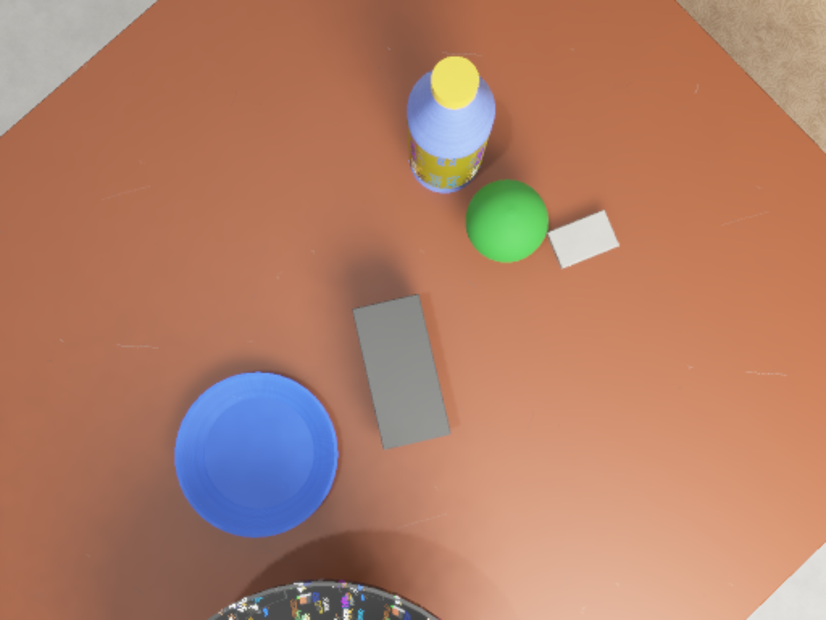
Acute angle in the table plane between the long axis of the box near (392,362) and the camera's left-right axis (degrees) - 77 deg
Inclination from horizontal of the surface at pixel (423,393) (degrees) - 0 deg
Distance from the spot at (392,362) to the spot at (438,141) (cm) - 18 cm
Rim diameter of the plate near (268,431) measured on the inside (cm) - 13 cm
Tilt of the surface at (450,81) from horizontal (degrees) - 0 deg
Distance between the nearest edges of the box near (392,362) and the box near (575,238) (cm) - 12 cm
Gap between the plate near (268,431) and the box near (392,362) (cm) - 4 cm
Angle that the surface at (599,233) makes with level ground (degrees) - 0 deg
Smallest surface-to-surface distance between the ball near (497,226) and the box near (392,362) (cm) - 6 cm
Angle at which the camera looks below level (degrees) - 85 deg
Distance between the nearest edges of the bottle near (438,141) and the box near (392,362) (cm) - 9 cm
